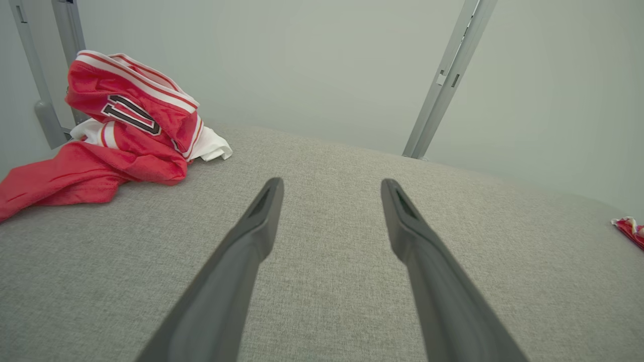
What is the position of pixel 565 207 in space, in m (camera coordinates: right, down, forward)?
(0.435, 0.063, 0.418)

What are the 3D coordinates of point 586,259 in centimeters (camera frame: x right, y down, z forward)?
(33.9, 11.1, 29.4)

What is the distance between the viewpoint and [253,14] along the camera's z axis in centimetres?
60.3

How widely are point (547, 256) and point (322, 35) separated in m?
0.624

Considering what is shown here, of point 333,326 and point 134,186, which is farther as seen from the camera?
point 134,186

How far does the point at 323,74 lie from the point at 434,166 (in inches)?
15.50

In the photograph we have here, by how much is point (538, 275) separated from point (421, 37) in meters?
0.575

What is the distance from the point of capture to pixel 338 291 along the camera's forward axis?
0.201m

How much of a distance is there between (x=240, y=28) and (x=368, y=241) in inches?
24.83

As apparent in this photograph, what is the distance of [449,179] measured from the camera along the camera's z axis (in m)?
0.411

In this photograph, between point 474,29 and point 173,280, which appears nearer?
point 173,280

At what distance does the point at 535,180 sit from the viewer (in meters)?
0.800

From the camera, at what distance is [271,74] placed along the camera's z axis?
0.676 meters

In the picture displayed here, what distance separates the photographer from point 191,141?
29.1 cm

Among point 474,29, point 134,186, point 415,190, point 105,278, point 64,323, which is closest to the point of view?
point 64,323

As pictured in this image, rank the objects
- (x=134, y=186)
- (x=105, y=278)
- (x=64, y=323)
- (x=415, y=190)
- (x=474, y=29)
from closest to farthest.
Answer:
1. (x=64, y=323)
2. (x=105, y=278)
3. (x=134, y=186)
4. (x=415, y=190)
5. (x=474, y=29)

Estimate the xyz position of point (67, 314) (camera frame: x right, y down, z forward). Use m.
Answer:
(-0.171, 0.096, 0.153)

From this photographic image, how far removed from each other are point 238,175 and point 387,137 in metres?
0.558

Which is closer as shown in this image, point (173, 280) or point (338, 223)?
point (173, 280)

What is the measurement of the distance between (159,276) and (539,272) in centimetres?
37.3

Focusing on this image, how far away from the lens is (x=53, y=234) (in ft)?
0.640

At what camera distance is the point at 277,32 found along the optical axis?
0.621 m

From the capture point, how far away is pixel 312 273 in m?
0.211
